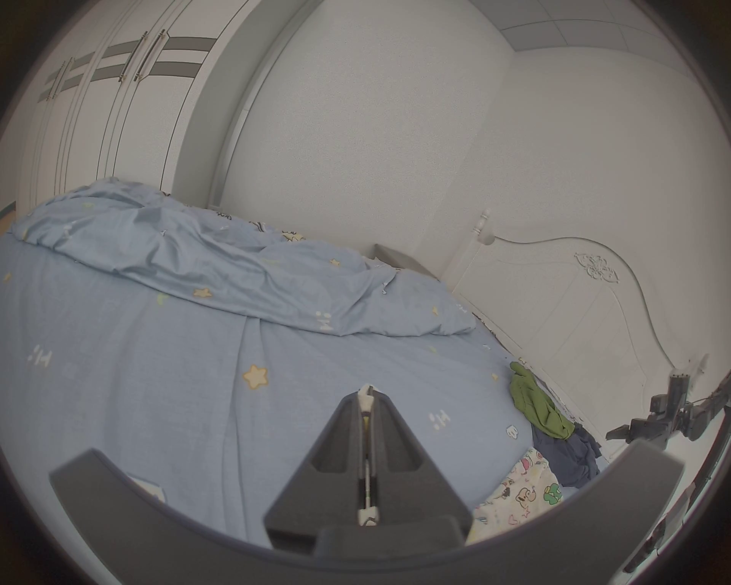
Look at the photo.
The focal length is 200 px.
nearer the camera? the spot at x=255, y=362 or the spot at x=344, y=238
Use a full sentence.
Weighing the spot at x=255, y=362 against the spot at x=344, y=238 for camera distance, the nearer is the spot at x=255, y=362.
nearer the camera? the spot at x=221, y=195 or the spot at x=395, y=198
Use a full sentence.
Weighing the spot at x=221, y=195 against the spot at x=395, y=198 for camera distance, the nearer is the spot at x=221, y=195.
nearer the camera? the spot at x=452, y=351 or the spot at x=418, y=195
Use a full sentence.
Weighing the spot at x=452, y=351 against the spot at x=418, y=195 for camera distance, the nearer is the spot at x=452, y=351.
camera to the spot at x=419, y=113 distance pls
Use a full sentence.
As far as I can tell, the spot at x=419, y=113 is 1094 mm from the camera.
Measure the straight-line distance from the spot at x=344, y=238 to the spot at x=255, y=362. Use a full sentence.
The actual distance between the spot at x=344, y=238 and the spot at x=255, y=362 is close to 1274 mm.
Next, the distance between the spot at x=395, y=198 and the spot at x=418, y=195. Use a full sentence.
The distance separating the spot at x=395, y=198 and the spot at x=418, y=195 is roughly 213 mm.
